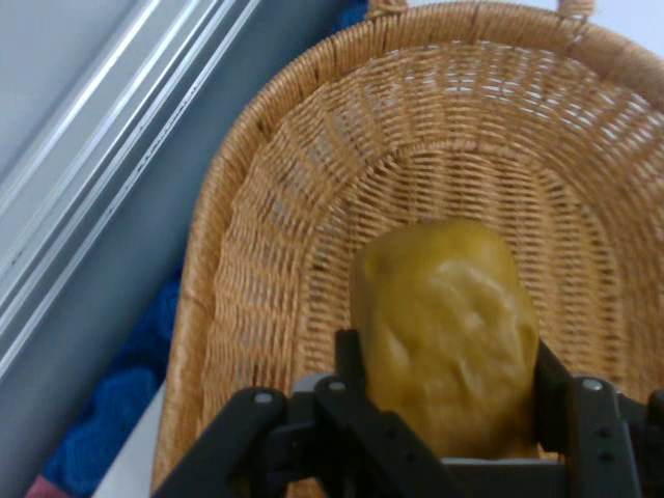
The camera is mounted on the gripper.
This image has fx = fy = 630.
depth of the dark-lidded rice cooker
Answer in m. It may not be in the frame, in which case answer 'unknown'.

unknown

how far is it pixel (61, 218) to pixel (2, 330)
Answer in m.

0.083 meters.

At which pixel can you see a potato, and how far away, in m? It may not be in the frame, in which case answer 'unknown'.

(447, 333), 0.146 meters

